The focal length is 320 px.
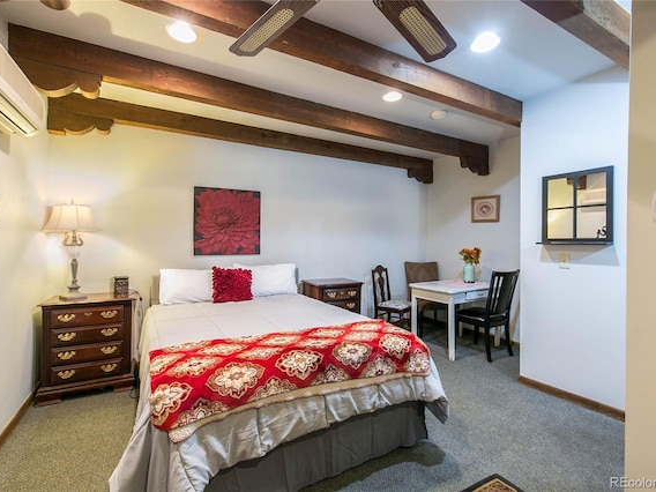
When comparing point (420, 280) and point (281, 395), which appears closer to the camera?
point (281, 395)

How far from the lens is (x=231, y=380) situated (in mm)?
1457

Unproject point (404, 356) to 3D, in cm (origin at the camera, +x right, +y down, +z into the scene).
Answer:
(45, 65, 193)

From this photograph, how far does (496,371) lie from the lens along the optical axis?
10.7 feet

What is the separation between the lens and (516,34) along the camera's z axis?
2065 millimetres

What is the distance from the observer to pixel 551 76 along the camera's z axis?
2.61 metres

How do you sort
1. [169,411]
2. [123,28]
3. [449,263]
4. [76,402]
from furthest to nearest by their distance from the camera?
[449,263], [76,402], [123,28], [169,411]

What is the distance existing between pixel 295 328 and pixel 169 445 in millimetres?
1051

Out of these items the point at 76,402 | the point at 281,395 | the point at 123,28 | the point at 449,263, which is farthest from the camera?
the point at 449,263

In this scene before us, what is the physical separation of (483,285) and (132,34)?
13.4ft

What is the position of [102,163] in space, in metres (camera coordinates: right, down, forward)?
(-2.21, -0.81, 3.08)

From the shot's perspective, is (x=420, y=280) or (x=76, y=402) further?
(x=420, y=280)

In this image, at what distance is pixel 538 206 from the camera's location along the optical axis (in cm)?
294

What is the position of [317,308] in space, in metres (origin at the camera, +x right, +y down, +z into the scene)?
(-0.10, 0.56, 2.87)

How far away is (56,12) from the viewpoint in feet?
5.81

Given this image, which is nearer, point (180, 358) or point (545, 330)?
point (180, 358)

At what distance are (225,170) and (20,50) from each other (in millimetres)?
1942

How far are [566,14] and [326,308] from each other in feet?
7.92

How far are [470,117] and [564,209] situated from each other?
1305 millimetres

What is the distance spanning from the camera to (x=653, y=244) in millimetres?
1120

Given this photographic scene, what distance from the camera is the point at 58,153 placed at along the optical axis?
9.53 feet

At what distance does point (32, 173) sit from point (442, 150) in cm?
410

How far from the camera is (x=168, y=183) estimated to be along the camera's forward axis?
133 inches
